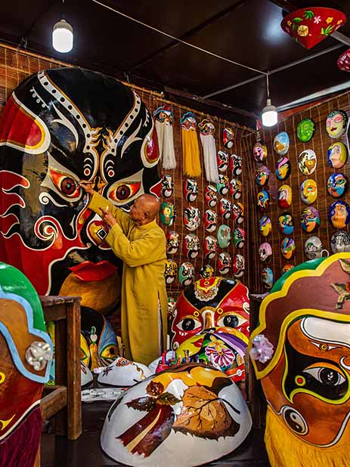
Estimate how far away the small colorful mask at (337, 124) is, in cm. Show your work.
Endpoints: (336, 110), (336, 138)
Actual span ≈ 26.7 cm
Span in pixels = 138 − 110 = 28 px
Focal length ≈ 430 px
Depth = focal length × actual span / span in pixels = 430 × 26.7 / 28 = 410.0 cm
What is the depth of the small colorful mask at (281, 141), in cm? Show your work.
Endpoints: (281, 131), (281, 155)
Actual span ≈ 25.7 cm
Span in pixels = 155 − 131 = 24 px
Depth = focal length × actual span / span in pixels = 430 × 25.7 / 24 = 460.5 cm
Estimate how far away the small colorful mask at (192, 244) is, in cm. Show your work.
Endpoints: (191, 233), (191, 259)
Actual span ≈ 26.6 cm
Span in pixels = 259 − 233 = 26 px
Depth = focal length × actual span / span in pixels = 430 × 26.6 / 26 = 439.9 cm
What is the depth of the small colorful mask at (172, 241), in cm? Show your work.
Endpoints: (172, 230), (173, 254)
Actual span ≈ 23.5 cm
Span in pixels = √((173 − 172)² + (254 − 230)²) = 24 px
Depth = focal length × actual span / span in pixels = 430 × 23.5 / 24 = 421.0 cm
